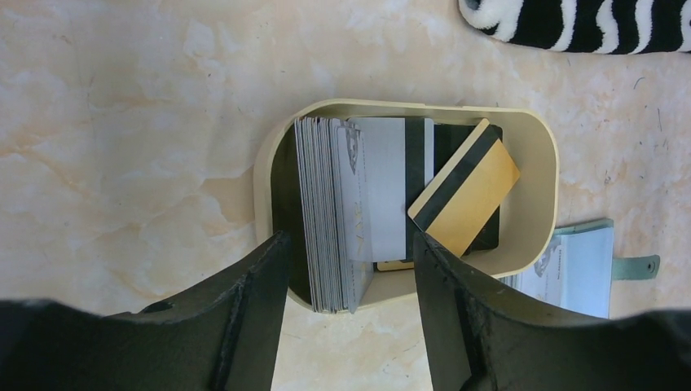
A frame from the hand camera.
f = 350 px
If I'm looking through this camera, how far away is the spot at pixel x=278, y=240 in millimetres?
131
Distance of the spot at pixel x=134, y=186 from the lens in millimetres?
165
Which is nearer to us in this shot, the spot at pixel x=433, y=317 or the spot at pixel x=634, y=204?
spot at pixel x=433, y=317
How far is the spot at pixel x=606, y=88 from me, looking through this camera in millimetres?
311
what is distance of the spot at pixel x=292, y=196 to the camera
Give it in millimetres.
154
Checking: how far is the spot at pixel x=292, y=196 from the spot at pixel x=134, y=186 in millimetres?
78
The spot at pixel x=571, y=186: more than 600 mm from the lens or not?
No
